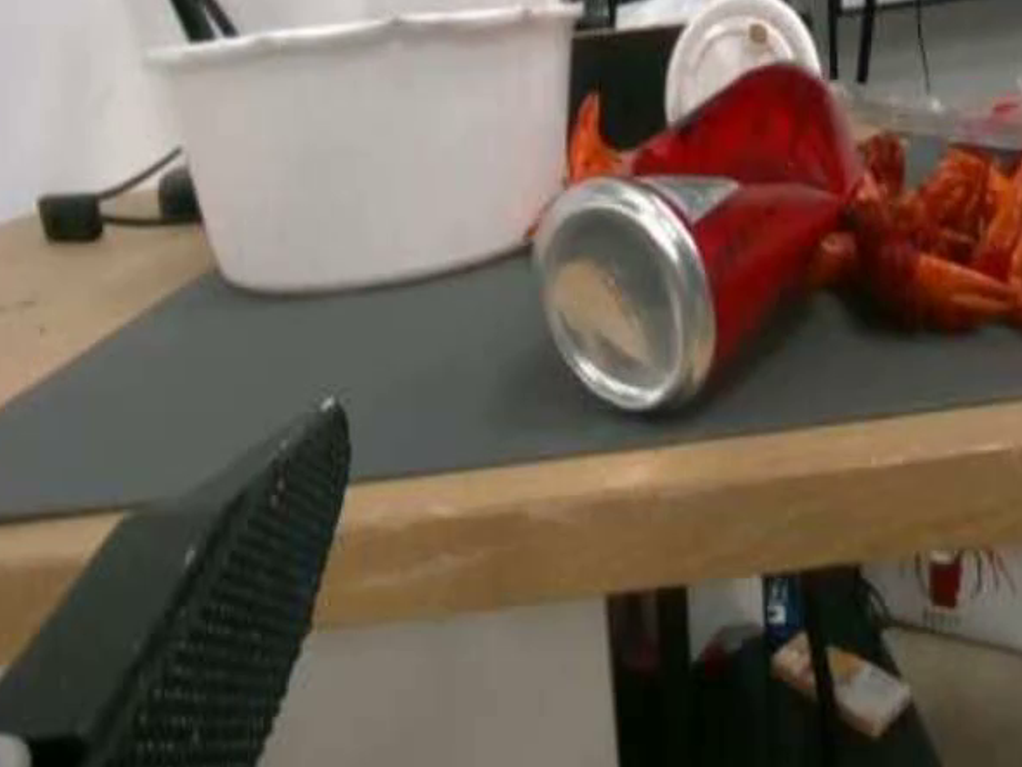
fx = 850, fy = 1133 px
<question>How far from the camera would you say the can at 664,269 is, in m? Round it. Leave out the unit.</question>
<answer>0.22</answer>
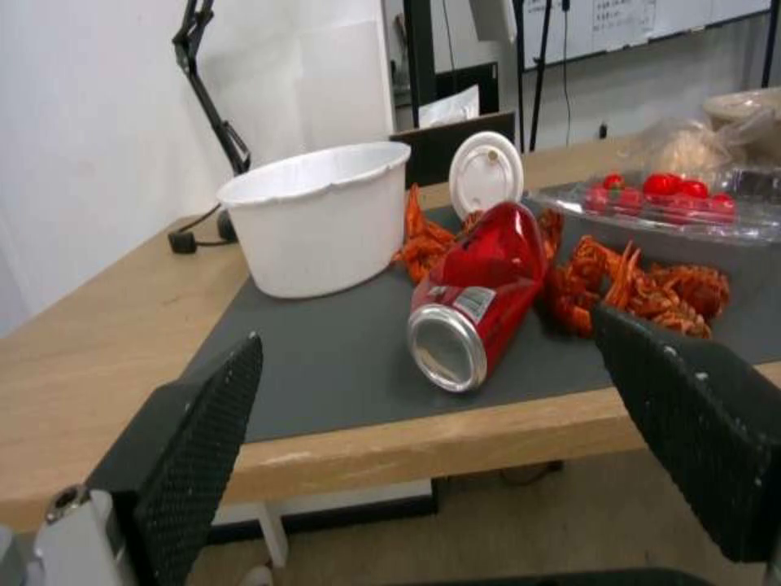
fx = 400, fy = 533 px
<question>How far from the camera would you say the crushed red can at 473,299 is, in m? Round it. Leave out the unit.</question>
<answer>0.25</answer>
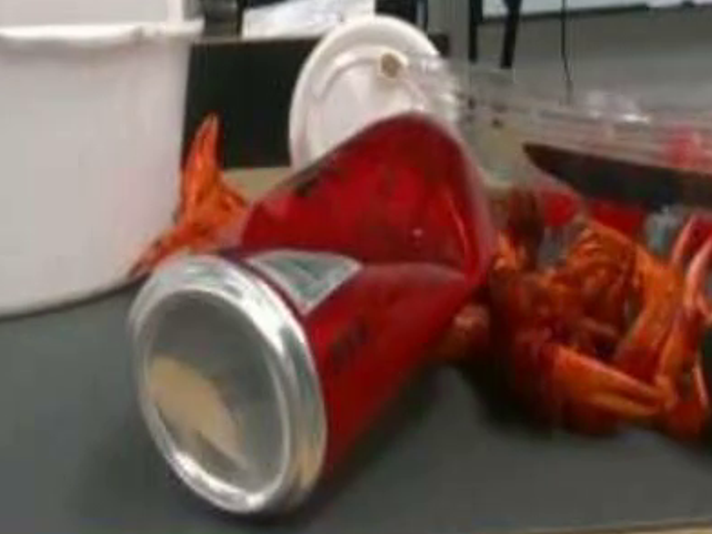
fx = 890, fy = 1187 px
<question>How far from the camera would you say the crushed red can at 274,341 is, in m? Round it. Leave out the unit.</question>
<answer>0.20</answer>
